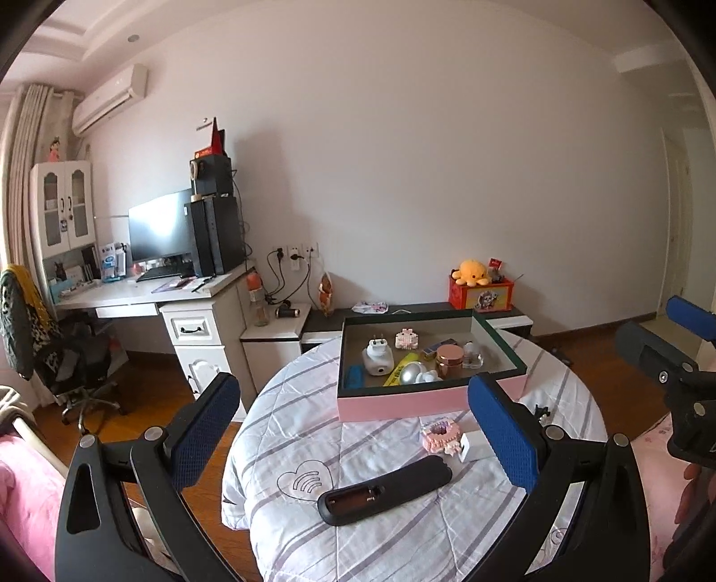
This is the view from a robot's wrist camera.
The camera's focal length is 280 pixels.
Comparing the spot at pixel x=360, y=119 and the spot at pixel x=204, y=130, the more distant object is the spot at pixel x=360, y=119.
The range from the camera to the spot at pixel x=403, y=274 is 1.50 m.
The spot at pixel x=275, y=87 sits 1.18 m from the camera.
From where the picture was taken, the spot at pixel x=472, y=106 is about 1.19 m away.
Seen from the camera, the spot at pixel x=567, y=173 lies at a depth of 1.27 m.
